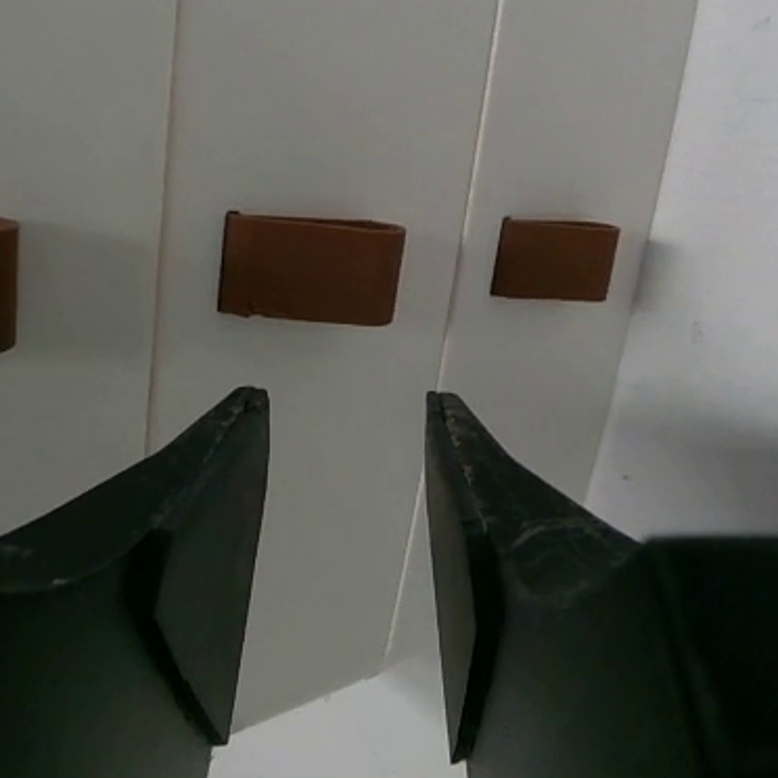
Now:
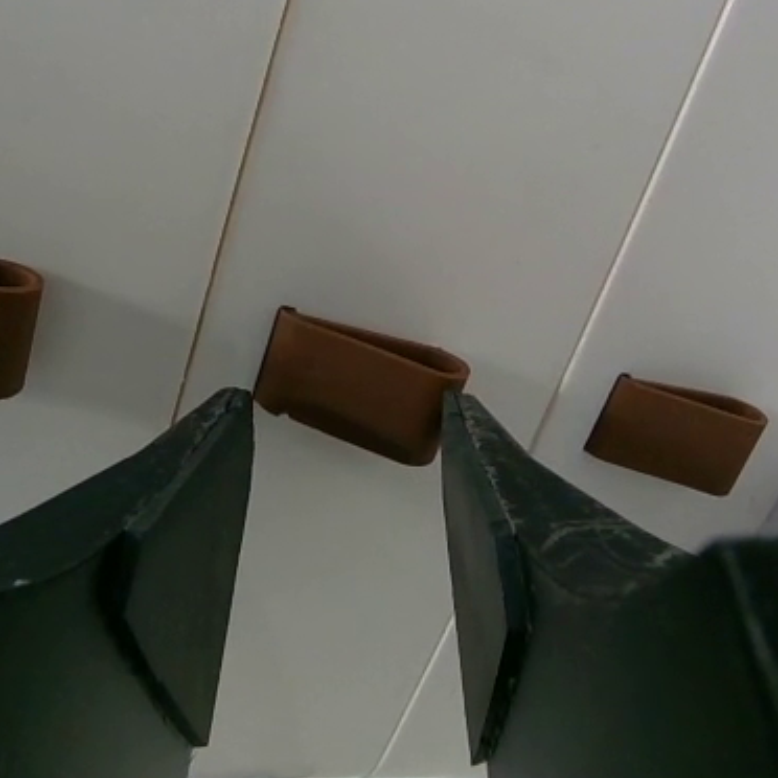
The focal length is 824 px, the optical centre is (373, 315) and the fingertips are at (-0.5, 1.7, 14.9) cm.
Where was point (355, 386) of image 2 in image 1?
[312, 266]
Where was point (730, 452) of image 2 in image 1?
[599, 261]
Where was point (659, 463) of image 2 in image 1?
[549, 287]
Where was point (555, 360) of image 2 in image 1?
[455, 216]
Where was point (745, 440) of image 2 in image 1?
[607, 248]
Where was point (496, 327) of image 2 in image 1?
[406, 195]
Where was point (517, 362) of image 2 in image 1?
[428, 223]
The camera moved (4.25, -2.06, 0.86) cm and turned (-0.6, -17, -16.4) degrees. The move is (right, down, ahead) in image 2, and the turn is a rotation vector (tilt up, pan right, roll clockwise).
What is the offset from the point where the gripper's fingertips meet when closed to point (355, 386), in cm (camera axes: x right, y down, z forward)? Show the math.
Match in image 1: (312, 266)
Lens distortion: small
With the camera's turn undone = (312, 266) rotated by (0.6, 17, 16.4) degrees = (575, 276)
Shift in x = 575 - 355 = 220 px
Pixels from centre = 575 - 373 = 202 px
Depth = (focal length * move right - pixels from centre * move ahead) / shift = (824 * 4.25 - 202 * 0.86) / 220 = (3502 - 173.72) / 220 = 3328.28 / 220 = 15.1 cm
Right of the camera = (x - centre x) * depth / focal length = (355 - 373) * 15.1 / 824 = -0.3 cm
Down from the camera = (y - centre y) * depth / focal length = (386 - 315) * 15.1 / 824 = 1.3 cm
From the fingertips = (right, down, depth) - fingertips = (-0.3, 1.3, 15.1) - (-0.5, 1.7, 14.9) = (0.2, -0.4, 0.2) cm
If I closed now, would that point be between the fingertips? yes
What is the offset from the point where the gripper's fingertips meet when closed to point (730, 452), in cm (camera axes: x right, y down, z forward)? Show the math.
Match in image 1: (599, 261)
Lens distortion: small
With the camera's turn undone = (599, 261) rotated by (0.6, 17, 16.4) degrees = (900, 358)
Shift in x = 900 - 730 = 170 px
Pixels from centre = 900 - 373 = 527 px
Depth = (focal length * move right - pixels from centre * move ahead) / shift = (824 * 4.25 - 527 * 0.86) / 170 = (3502 - 453.22) / 170 = 3048.78 / 170 = 17.9 cm
Right of the camera = (x - centre x) * depth / focal length = (730 - 373) * 17.9 / 824 = 7.8 cm
Down from the camera = (y - centre y) * depth / focal length = (452 - 315) * 17.9 / 824 = 3.0 cm
From the fingertips = (right, down, depth) - fingertips = (7.8, 3.0, 17.9) - (-0.5, 1.7, 14.9) = (8.3, 1.3, 3.0) cm
If I closed now, would that point be between the fingertips? no
